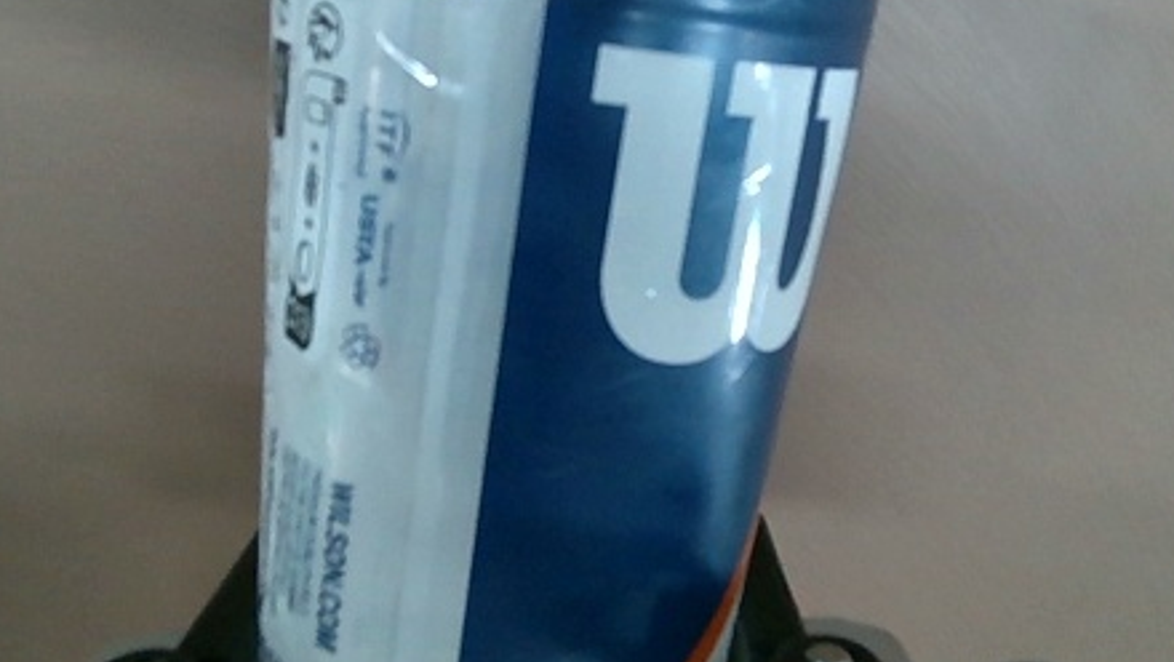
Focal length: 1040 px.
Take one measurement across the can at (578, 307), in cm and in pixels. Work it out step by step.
Physical span ≈ 6.1 cm
Opposite edges: (266, 298), (805, 314)
Apparent span = √((805 - 266)² + (314 - 298)²) = 539 px
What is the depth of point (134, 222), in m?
0.200
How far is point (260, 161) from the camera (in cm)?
19.6
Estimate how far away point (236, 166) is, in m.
0.197
